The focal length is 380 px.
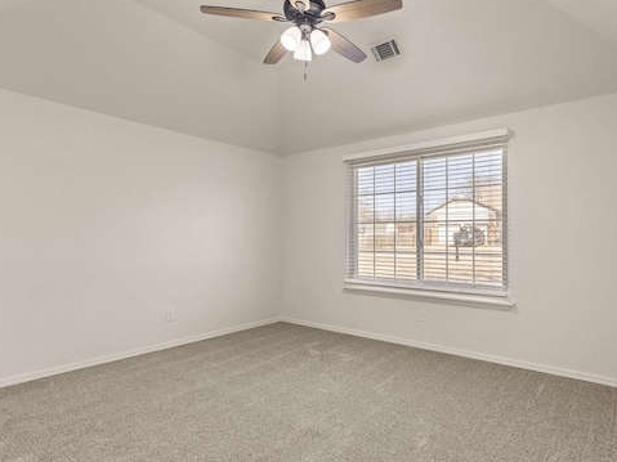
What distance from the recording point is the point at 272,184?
214 inches

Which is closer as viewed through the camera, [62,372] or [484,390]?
[484,390]

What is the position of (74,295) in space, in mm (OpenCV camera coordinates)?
(-2122, 590, 3706)

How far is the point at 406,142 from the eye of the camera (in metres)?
4.25

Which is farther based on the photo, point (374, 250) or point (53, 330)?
point (374, 250)

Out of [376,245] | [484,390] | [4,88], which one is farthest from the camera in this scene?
[376,245]

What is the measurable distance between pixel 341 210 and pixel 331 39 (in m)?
2.40

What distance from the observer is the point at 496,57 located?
3.07 metres

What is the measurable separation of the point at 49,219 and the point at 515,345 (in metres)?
4.33

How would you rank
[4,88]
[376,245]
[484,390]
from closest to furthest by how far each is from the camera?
[484,390]
[4,88]
[376,245]

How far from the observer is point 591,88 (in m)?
2.93

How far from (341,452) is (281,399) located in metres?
0.83

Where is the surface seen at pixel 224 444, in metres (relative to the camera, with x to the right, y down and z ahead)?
(-0.47, 1.23, 2.25)

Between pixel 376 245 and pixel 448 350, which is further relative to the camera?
pixel 376 245

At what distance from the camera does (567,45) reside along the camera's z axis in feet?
9.04

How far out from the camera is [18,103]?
3.42m

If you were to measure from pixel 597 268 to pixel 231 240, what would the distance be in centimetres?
391

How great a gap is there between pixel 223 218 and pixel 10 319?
2.24m

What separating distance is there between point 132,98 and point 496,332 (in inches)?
163

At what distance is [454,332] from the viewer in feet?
12.4

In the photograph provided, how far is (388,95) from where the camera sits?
386 centimetres

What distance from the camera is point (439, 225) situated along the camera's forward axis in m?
4.02

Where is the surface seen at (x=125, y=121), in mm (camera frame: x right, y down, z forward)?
(-1820, -1101, 4052)
